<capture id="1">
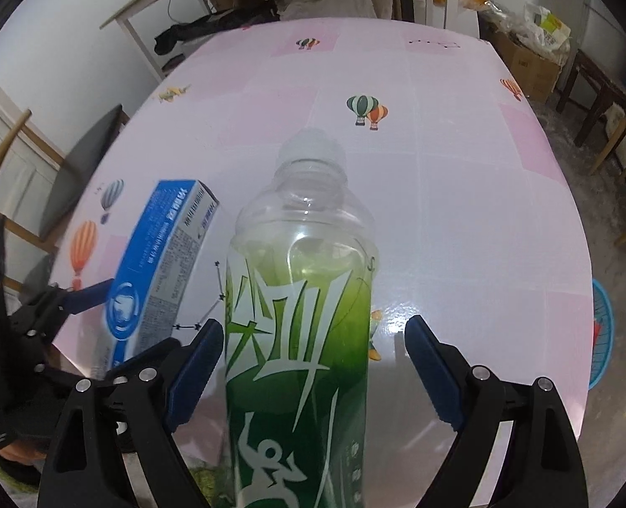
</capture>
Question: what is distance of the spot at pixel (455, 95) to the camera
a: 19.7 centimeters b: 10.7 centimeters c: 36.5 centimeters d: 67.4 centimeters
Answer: a

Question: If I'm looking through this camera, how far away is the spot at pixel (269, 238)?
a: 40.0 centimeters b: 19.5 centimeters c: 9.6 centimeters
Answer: c

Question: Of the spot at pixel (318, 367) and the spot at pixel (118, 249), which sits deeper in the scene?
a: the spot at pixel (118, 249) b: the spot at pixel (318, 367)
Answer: a

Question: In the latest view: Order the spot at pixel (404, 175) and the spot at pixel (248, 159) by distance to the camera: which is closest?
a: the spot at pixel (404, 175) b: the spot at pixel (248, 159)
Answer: a

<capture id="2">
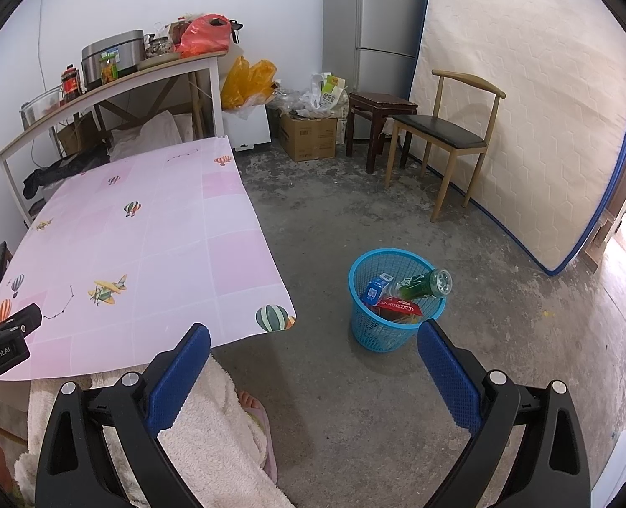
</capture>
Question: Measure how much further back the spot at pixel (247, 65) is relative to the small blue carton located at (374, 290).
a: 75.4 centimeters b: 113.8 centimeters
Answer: a

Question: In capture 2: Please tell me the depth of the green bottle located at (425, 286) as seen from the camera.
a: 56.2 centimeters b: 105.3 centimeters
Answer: a

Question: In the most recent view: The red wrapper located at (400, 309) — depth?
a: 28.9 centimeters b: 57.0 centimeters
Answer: b

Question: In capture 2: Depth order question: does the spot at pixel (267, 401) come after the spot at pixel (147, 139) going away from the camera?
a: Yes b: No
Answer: b

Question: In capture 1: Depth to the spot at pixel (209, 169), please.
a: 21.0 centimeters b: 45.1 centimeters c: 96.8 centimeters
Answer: a

